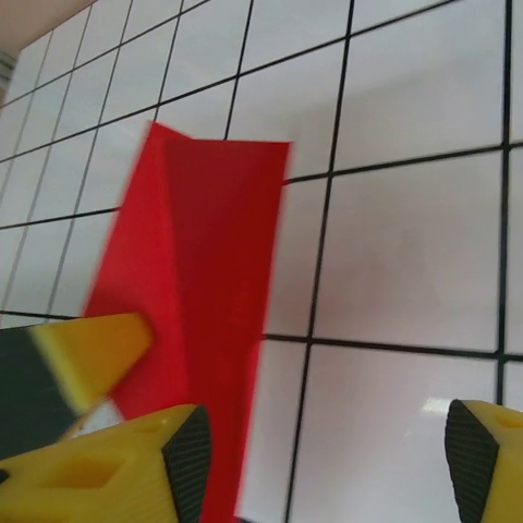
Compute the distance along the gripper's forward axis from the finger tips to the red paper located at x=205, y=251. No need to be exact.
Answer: ~0.07 m
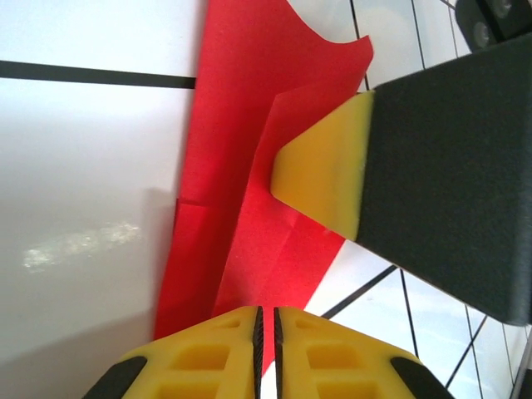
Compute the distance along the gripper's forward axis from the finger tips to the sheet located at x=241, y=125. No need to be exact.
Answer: ~0.05 m
